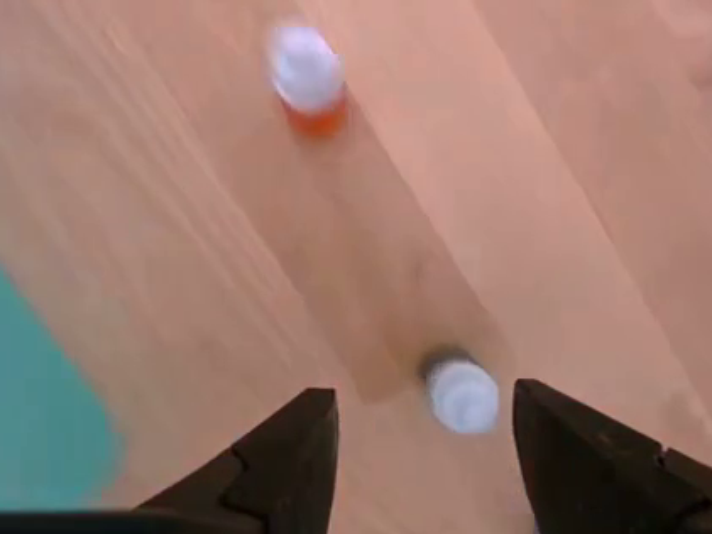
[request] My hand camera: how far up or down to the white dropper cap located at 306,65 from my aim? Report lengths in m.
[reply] up 0.064 metres
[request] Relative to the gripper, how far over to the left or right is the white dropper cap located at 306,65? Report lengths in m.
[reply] left 0.028 metres
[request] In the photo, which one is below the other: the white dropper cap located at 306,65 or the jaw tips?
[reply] the jaw tips
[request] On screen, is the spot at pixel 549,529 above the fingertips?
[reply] no
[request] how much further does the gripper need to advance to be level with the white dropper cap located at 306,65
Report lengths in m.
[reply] about 0.053 metres
